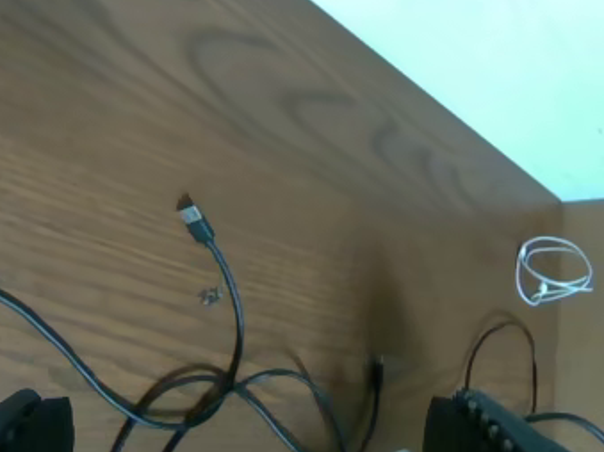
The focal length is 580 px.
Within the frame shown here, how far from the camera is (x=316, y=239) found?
0.513m

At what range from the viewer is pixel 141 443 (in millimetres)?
367

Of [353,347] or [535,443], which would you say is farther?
[353,347]

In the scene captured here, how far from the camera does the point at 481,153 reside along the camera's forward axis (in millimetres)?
786

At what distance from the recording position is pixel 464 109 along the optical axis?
2.359ft

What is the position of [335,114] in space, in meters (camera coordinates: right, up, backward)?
(0.030, 0.104, -0.545)

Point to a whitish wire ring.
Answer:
(555, 269)

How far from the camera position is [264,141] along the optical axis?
1.543 feet

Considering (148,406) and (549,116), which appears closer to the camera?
(148,406)

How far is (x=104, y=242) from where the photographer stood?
1.160 ft

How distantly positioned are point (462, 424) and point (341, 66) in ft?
1.637

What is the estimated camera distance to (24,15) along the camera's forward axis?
32.0 centimetres

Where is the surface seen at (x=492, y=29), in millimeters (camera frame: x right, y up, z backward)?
(176, 183, -552)

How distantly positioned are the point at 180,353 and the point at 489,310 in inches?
19.86

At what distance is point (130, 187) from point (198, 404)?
0.524ft

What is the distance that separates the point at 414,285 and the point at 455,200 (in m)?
0.143

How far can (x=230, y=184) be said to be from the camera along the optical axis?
0.438 m

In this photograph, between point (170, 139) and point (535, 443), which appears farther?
point (170, 139)
